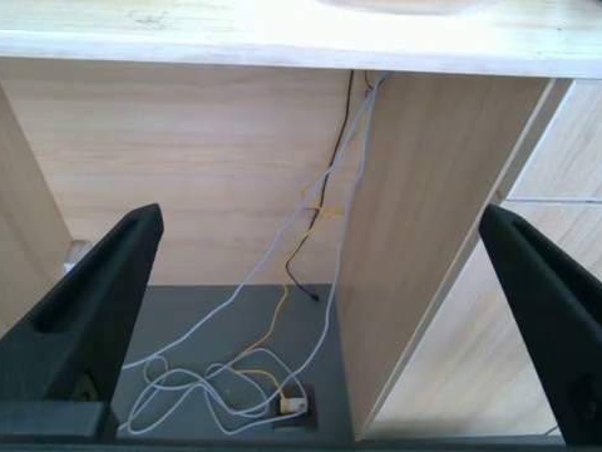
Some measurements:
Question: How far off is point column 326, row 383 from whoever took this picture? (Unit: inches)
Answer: 45.1

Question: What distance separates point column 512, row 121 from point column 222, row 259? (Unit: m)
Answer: 0.973

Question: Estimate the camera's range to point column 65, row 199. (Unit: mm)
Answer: 1061

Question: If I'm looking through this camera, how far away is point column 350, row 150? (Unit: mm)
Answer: 966

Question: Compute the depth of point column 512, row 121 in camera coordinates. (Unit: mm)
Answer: 394

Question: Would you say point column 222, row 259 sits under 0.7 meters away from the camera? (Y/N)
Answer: N.

